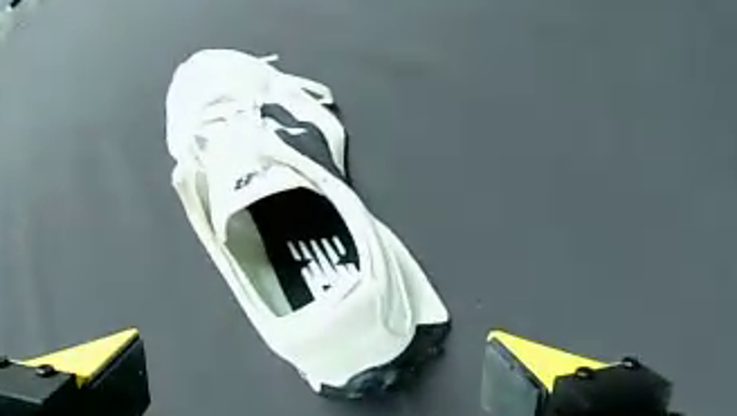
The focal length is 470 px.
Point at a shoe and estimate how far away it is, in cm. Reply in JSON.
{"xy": [324, 318], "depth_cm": 19.1}
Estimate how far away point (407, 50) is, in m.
0.357
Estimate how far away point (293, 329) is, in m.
0.194
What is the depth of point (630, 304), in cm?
22.1
